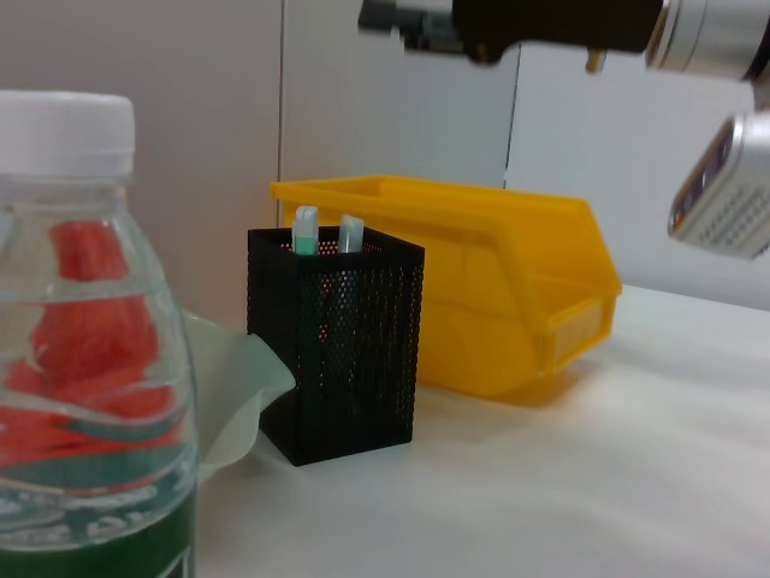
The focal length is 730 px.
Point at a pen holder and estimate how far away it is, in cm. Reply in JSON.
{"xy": [338, 363], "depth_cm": 36.6}
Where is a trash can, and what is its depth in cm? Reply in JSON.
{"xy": [505, 302], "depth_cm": 43.6}
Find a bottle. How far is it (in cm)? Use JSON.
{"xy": [84, 363], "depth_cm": 16.1}
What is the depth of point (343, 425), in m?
0.378
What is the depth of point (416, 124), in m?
0.708
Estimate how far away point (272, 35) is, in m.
0.533
